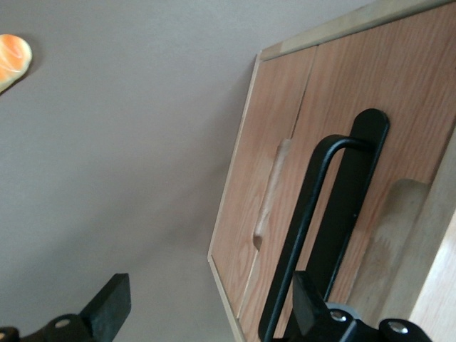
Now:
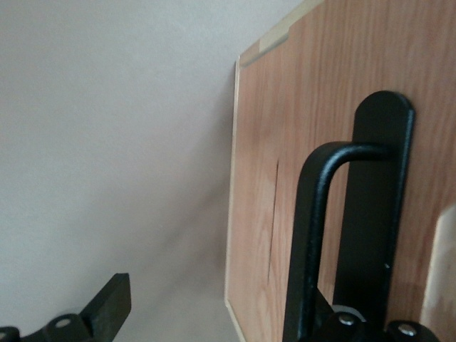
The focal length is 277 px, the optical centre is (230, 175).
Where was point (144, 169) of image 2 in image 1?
[162, 131]
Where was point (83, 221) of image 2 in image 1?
[102, 166]
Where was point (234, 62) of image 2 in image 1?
[256, 54]
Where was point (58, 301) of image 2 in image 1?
[69, 230]
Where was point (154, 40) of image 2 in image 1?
[192, 21]
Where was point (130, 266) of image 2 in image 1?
[135, 211]
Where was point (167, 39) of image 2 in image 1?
[203, 23]
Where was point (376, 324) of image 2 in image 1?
on the gripper
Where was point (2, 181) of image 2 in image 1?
[41, 117]
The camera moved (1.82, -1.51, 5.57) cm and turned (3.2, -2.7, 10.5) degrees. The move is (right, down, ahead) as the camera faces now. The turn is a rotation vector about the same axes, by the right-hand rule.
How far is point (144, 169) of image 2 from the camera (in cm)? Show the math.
Same point in image 1: (162, 131)
Lens distortion: small
With the camera's turn undone = (162, 131) rotated by (-3.2, 2.7, -10.5) degrees = (171, 159)
Parallax in x = 171 - 144 = 27 px
Pixels from centre = 171 - 230 = -59 px
Depth = (focal length × move right - pixels from centre × move ahead) / parallax = (277 × 1.82 - (-59) × 5.57) / 27 = (504.14 - (-328.63)) / 27 = 832.77 / 27 = 30.8 cm
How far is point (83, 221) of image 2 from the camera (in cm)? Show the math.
Same point in image 1: (102, 166)
Lens distortion: small
With the camera's turn undone = (102, 166) rotated by (-3.2, 2.7, -10.5) degrees = (119, 203)
Parallax in x = 119 - 83 = 36 px
Pixels from centre = 119 - 230 = -111 px
Depth = (focal length × move right - pixels from centre × move ahead) / parallax = (277 × 1.82 - (-111) × 5.57) / 36 = (504.14 - (-618.27)) / 36 = 1122.41 / 36 = 31.2 cm
